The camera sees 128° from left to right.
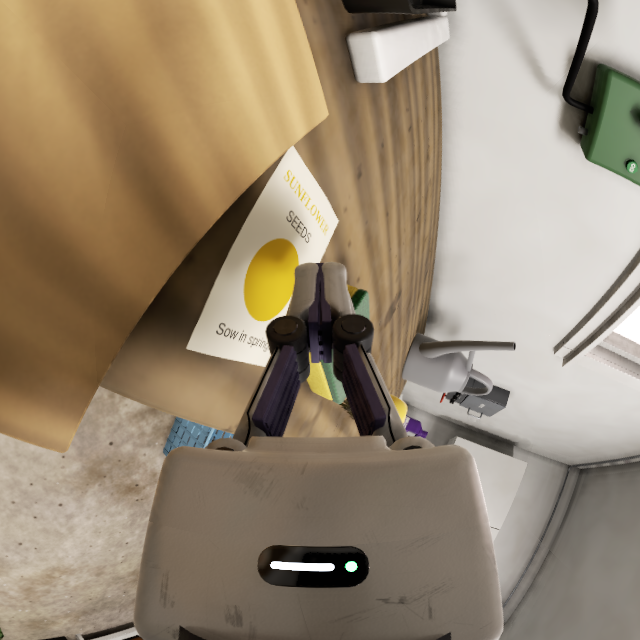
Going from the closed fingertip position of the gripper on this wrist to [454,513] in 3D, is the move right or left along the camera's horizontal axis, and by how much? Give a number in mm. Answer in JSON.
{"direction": "right", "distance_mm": 25}

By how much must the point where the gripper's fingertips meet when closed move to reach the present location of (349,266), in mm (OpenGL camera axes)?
(25, 37, -112)

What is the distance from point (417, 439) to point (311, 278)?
3.23 inches

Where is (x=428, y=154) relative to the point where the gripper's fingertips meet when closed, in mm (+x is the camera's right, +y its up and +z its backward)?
(167, 245, -234)

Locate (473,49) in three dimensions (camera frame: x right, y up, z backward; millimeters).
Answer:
(232, 409, -250)

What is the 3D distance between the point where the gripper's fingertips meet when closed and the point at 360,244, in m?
0.136

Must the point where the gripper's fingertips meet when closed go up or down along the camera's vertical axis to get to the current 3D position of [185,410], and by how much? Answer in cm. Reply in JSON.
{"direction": "down", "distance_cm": 5.6}

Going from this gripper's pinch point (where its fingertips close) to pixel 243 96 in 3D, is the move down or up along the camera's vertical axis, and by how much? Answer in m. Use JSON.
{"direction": "up", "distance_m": 0.066}

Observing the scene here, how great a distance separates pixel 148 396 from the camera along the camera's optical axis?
0.108 meters

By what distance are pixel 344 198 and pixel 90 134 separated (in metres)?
0.179

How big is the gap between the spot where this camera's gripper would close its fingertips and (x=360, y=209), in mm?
129

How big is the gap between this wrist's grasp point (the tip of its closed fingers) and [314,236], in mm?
63

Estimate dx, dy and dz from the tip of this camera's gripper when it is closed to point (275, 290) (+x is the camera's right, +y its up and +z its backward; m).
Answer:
(-0.026, 0.007, -0.030)

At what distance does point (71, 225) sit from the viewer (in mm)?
48

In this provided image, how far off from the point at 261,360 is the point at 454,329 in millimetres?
969

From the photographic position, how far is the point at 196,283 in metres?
0.115

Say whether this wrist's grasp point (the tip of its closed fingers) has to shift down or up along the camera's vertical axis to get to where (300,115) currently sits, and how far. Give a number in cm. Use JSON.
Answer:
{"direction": "up", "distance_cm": 7.8}

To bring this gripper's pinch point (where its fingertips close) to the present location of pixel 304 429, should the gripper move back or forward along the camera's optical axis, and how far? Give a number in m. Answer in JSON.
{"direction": "forward", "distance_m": 0.151}

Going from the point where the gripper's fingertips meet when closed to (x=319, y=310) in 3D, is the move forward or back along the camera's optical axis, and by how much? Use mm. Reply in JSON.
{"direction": "back", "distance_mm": 23}

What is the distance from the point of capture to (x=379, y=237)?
0.291 m
